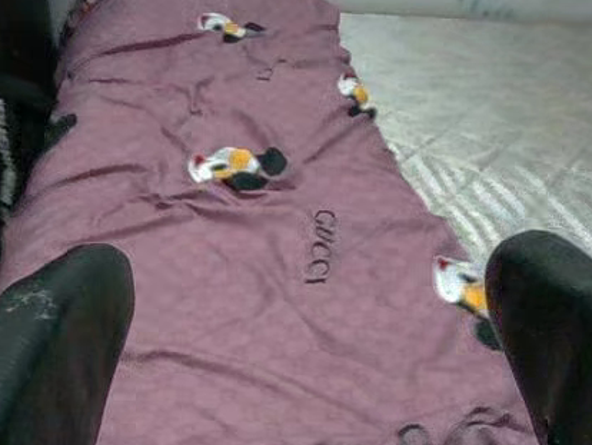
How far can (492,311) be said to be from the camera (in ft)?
0.341

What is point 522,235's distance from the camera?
10.1 cm

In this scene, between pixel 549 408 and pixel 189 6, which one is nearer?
pixel 549 408

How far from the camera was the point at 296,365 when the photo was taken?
0.498 m

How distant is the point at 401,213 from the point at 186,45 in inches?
22.14

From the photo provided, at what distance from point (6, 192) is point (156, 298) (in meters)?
0.654

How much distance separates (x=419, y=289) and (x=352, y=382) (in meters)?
0.143

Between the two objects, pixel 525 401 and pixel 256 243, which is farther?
pixel 256 243

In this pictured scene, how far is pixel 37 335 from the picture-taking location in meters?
0.067

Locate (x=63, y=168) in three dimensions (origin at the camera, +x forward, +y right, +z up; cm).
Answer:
(73.2, -29.3, 6.8)

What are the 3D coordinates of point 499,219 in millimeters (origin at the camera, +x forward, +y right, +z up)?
(752, 258, 3)

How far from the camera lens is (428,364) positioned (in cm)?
51.4

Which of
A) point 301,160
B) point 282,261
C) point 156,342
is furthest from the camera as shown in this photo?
point 301,160

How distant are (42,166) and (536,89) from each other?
35.31 inches

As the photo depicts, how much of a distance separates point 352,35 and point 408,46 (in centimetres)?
12.3

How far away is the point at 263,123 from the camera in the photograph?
0.840m

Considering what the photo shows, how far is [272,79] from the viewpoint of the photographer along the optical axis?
95.5cm

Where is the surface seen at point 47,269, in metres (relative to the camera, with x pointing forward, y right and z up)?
(0.083, -0.036, -0.007)

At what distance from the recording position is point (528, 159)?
893 mm

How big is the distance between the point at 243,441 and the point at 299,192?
33.8 centimetres

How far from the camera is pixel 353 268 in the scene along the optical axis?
60.3cm

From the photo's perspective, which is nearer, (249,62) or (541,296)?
(541,296)

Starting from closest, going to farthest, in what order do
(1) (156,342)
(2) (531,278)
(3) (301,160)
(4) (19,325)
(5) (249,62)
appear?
1. (4) (19,325)
2. (2) (531,278)
3. (1) (156,342)
4. (3) (301,160)
5. (5) (249,62)
